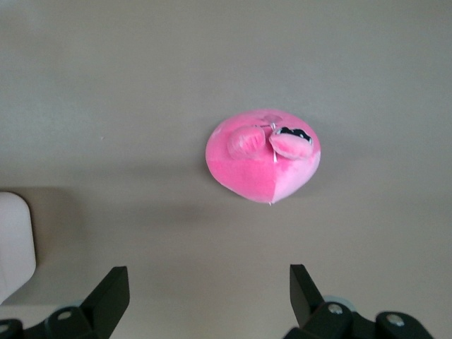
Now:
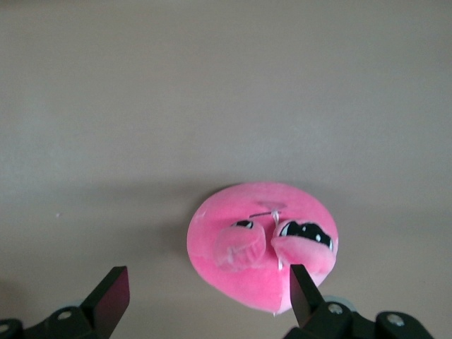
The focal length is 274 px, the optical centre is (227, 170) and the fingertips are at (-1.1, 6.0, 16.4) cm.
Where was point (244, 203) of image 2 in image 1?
[250, 119]
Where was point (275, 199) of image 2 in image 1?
[273, 114]
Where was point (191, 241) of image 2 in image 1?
[209, 150]
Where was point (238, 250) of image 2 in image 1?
[246, 137]
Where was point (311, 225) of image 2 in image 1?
[297, 130]
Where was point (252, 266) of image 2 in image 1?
[255, 157]
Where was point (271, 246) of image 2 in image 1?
[269, 142]
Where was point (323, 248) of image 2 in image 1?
[304, 140]
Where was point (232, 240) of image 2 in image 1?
[242, 132]
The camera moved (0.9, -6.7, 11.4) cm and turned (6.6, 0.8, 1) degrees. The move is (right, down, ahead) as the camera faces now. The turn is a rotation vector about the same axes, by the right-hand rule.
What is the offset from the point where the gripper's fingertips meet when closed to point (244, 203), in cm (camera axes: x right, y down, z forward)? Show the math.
Same point in image 1: (250, 119)
Lens distortion: small
With the camera's turn undone = (250, 119) rotated by (-6.6, -0.8, -1) degrees = (245, 151)
Parallax in y = 151 - 203 = -52 px
Pixels from centre = 151 - 170 = -19 px
Depth = (focal length * move down - pixels from centre * move ahead) / parallax = (274 * (-6.7) - (-19) * 11.4) / (-52) = (-1835.8 - (-216.6)) / (-52) = -1619.2 / (-52) = 31.1 cm
Right of the camera = (x - centre x) * depth / focal length = (244 - 227) * 31.1 / 274 = 1.9 cm
Down from the camera = (y - centre y) * depth / focal length = (203 - 170) * 31.1 / 274 = 3.7 cm
From the fingertips = (right, down, depth) - fingertips = (1.9, 3.7, 31.1) - (-1.1, 6.0, 16.4) = (3.0, -2.3, 14.7) cm
Would the fingertips close on that exact spot? no
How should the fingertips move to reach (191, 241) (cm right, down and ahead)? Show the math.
Same point in image 1: (209, 150)
Lens distortion: small
With the camera's turn undone = (209, 150) rotated by (-6.6, -0.8, -1) degrees = (205, 182)
Parallax in y = 182 - 241 = -59 px
Pixels from centre = 182 - 170 = 12 px
Depth = (focal length * move down - pixels from centre * move ahead) / parallax = (274 * (-6.7) - 12 * 11.4) / (-59) = (-1835.8 - 136.8) / (-59) = -1972.6 / (-59) = 33.4 cm
Right of the camera = (x - centre x) * depth / focal length = (191 - 227) * 33.4 / 274 = -4.4 cm
Down from the camera = (y - centre y) * depth / focal length = (241 - 170) * 33.4 / 274 = 8.7 cm
From the fingertips = (right, down, depth) - fingertips = (-4.4, 8.7, 33.4) - (-1.1, 6.0, 16.4) = (-3.3, 2.7, 17.0) cm
Would the fingertips close on that exact spot? no
